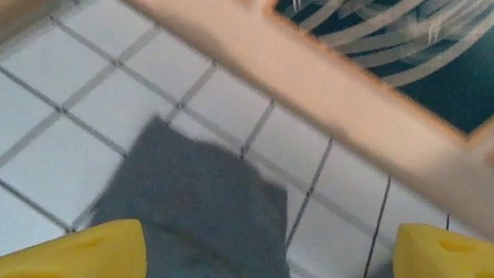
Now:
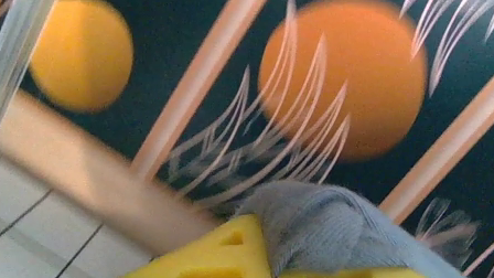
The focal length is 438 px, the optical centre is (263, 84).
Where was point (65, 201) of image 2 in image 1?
[175, 37]
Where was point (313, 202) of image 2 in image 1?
moved
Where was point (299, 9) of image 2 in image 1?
out of view
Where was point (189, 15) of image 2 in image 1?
out of view
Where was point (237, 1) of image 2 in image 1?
out of view
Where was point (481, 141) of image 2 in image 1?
out of view
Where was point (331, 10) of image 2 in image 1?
out of view
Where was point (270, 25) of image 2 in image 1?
out of view
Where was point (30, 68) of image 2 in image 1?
out of view
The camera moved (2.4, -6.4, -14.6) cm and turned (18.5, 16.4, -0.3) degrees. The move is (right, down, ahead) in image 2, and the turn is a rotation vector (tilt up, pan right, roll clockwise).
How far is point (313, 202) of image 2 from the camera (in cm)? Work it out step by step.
In image 1: it moved, so can't triangulate
Depth by eye ≈ 8.2 cm
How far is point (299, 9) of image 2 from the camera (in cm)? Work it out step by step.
In image 1: out of view, so can't triangulate
Depth by eye ≈ 58.4 cm
